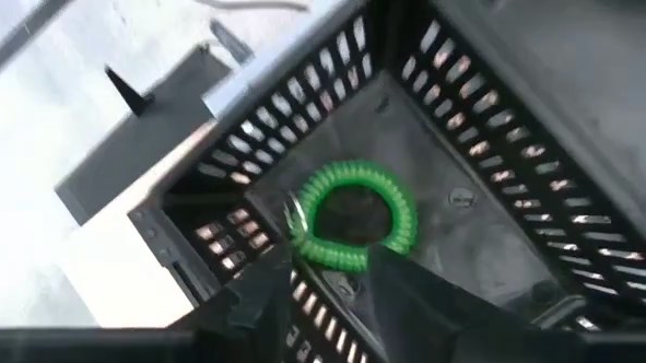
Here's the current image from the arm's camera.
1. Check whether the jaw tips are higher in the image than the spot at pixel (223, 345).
Yes.
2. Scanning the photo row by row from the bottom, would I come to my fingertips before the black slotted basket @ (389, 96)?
Yes.
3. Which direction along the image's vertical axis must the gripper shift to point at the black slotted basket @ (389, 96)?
Go up.
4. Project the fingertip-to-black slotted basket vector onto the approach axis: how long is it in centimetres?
The black slotted basket is 6.3 centimeters ahead.
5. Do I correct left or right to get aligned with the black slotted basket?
Right for the black slotted basket.
